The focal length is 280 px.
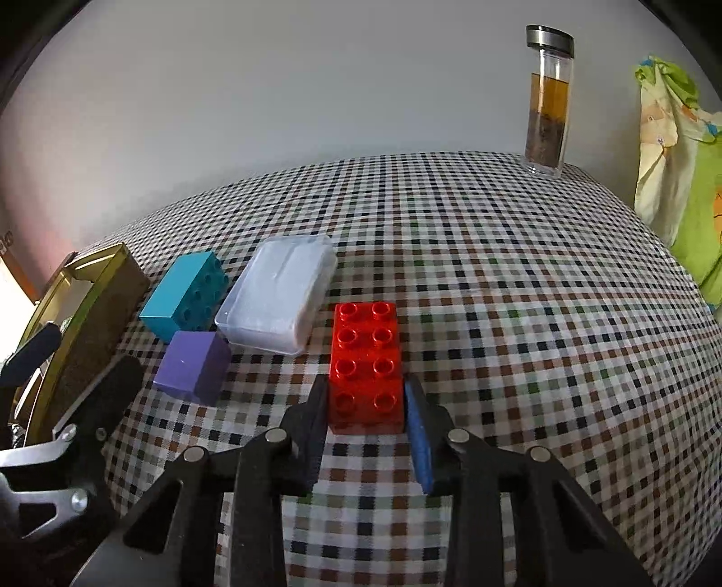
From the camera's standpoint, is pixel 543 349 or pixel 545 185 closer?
pixel 543 349

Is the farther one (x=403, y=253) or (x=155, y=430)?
(x=403, y=253)

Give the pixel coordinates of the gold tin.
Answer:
(94, 290)

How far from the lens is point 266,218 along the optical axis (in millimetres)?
254

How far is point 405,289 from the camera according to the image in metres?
0.17

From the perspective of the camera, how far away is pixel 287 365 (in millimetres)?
143

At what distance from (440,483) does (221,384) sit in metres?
0.13

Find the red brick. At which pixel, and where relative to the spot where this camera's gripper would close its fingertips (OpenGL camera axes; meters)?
[366, 361], offset (0.000, 0.015, 0.013)

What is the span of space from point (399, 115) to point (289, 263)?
282 mm

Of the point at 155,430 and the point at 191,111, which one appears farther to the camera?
the point at 191,111

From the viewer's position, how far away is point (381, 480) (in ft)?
0.33

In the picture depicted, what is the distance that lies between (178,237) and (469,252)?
310 millimetres

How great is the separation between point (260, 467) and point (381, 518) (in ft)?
0.21

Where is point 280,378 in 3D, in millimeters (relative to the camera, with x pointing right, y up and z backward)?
(-44, -36, -139)

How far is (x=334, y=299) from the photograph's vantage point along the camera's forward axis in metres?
0.17

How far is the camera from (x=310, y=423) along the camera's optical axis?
0.08 m

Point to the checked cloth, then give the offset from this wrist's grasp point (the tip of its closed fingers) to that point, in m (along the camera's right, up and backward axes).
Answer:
[496, 316], offset (0.076, 0.033, -0.019)

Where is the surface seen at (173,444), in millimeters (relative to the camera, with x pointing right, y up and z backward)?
(-106, -75, -114)

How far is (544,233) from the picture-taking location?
0.20 meters

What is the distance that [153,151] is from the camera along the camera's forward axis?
29.5cm
